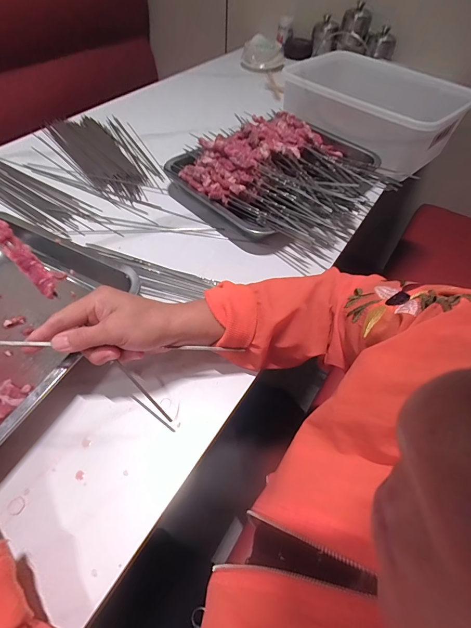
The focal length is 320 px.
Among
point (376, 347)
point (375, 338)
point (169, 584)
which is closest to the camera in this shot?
point (376, 347)

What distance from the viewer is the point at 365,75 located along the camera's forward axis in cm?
79.7

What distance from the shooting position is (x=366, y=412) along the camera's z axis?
23.4 cm

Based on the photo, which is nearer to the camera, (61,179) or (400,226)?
(61,179)

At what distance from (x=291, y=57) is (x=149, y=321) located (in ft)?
4.563

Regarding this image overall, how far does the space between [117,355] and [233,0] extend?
153.4cm

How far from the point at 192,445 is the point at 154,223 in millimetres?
364

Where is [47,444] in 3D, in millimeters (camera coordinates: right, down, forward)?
(-187, 130, 320)

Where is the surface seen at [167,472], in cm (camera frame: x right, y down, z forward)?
(-6.6, 15.3, 31.1)

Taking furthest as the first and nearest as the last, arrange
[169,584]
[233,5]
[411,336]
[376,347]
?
[233,5], [169,584], [376,347], [411,336]

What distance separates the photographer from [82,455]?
12.43 inches

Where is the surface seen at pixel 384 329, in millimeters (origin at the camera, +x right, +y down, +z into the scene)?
(129, 13, 279)

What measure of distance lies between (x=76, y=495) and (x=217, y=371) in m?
0.178

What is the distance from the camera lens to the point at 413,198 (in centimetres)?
117.2

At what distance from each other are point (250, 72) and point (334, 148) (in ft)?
2.032

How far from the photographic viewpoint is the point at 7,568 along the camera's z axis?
0.224 meters

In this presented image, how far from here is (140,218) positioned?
54.1 centimetres

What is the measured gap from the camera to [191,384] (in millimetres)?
365

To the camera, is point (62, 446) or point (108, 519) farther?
point (62, 446)

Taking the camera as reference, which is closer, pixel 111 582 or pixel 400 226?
pixel 111 582

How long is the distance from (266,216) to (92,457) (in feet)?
1.273

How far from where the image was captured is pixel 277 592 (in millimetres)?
219

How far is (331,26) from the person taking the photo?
120.6 cm
